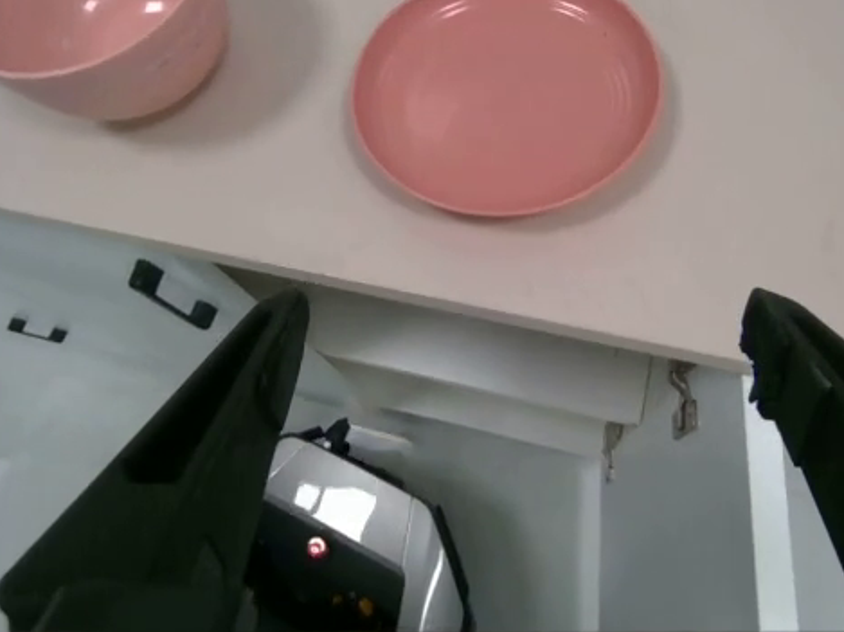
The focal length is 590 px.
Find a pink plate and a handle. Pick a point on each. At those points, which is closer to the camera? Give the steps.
Pink plate: pixel (504, 103), depth ≈ 34.4 cm
Handle: pixel (144, 278), depth ≈ 42.9 cm
Comparison: 34.4 < 42.9
Closer to the camera: pink plate
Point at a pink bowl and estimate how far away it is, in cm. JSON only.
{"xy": [45, 53], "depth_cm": 35.3}
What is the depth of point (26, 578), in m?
0.064
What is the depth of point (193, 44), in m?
0.309
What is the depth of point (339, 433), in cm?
92.8
